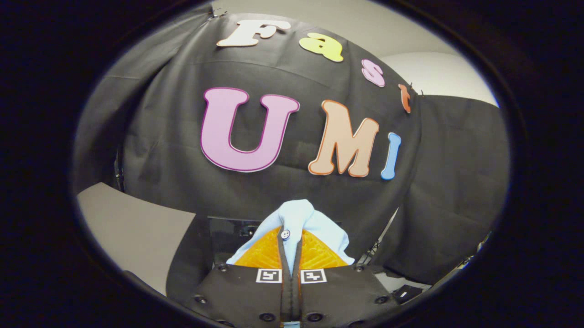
How far away does the spot at pixel (349, 268) sit from the point where this was shot in meters?
about 0.064 m

How far away does the dark stand leg located at (381, 239) sit from the point where this was shot in meters?
about 0.929 m

How far away does the spot at pixel (331, 74) sit from the point where this was shot in meters?
about 0.461 m

How far away does the spot at pixel (230, 229) sit from the point where this was shot in meters?
about 0.293 m

How far away does the spot at pixel (390, 178) sit from the point where this was shot in meters?
about 0.699 m

How far away does the spot at pixel (204, 121) sit from the point where this was shot in meters?
about 0.385 m

